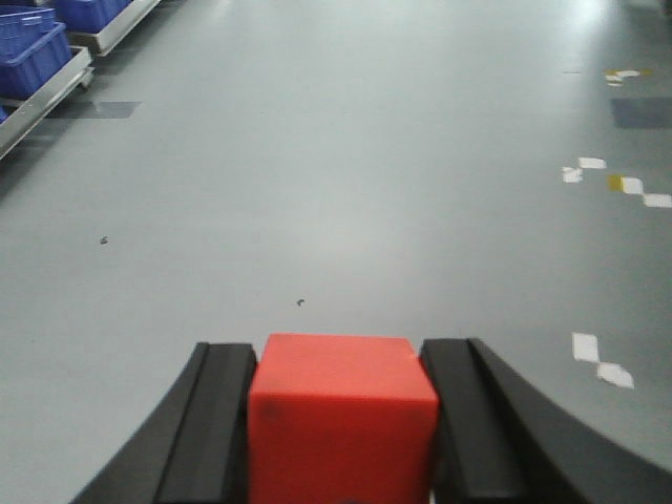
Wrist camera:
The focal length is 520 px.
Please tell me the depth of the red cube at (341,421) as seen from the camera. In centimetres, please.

10.1 cm

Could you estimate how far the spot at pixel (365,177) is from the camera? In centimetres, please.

177.3 cm

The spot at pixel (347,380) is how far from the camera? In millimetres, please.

104 mm

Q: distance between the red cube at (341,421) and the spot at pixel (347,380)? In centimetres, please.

0.8 cm

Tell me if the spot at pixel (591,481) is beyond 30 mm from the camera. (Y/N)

Y

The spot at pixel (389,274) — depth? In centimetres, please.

138.0 cm

